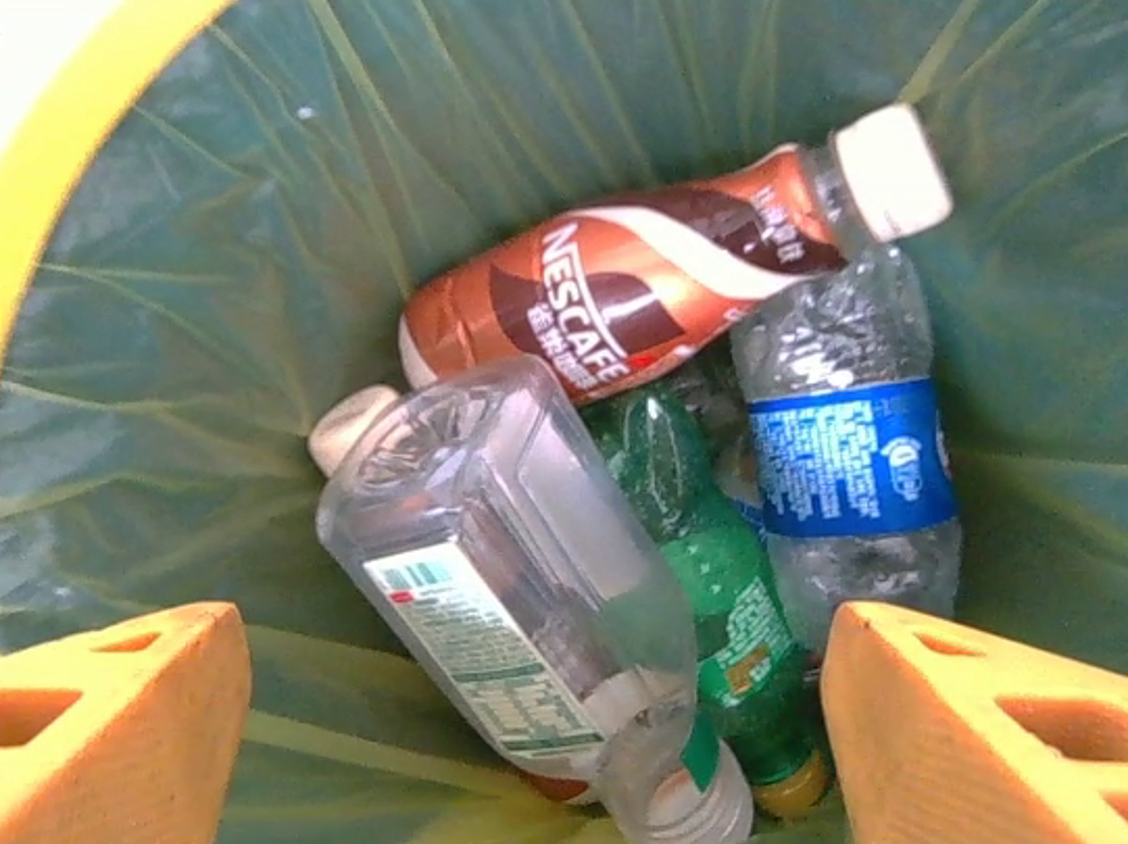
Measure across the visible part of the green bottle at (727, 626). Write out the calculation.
Real size ≈ 14.8 cm
Endpoints: (640, 390), (796, 810)
Size in the image = √((796 − 640)² + (810 − 390)²) = 448 px
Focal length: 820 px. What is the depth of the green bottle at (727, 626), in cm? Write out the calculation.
Distance = focal length × real size ÷ size in the image = 820 × 14.8 ÷ 448 = 27.1 cm
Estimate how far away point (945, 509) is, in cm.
23.3
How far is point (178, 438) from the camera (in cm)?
19.1
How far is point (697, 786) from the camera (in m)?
0.23
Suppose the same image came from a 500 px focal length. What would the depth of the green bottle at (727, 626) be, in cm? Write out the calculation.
Distance = focal length × real size ÷ size in the image = 500 × 14.8 ÷ 448 = 16.5 cm
